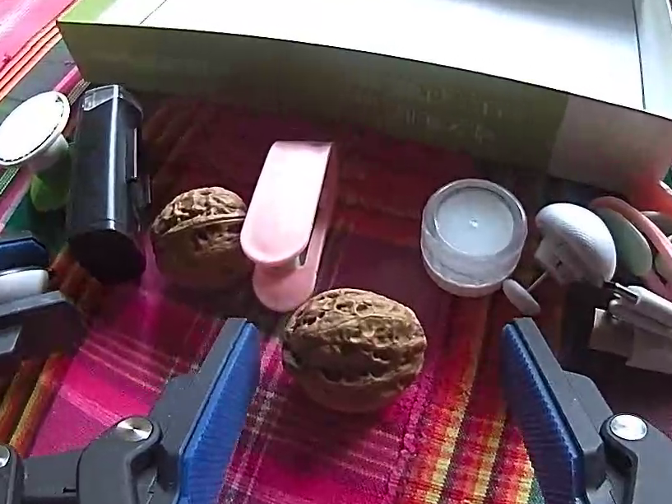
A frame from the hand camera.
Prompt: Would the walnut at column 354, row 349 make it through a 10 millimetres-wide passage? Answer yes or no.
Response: No

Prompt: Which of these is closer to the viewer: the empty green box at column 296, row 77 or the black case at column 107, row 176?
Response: The black case

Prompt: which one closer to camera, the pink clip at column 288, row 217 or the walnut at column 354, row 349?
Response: The walnut

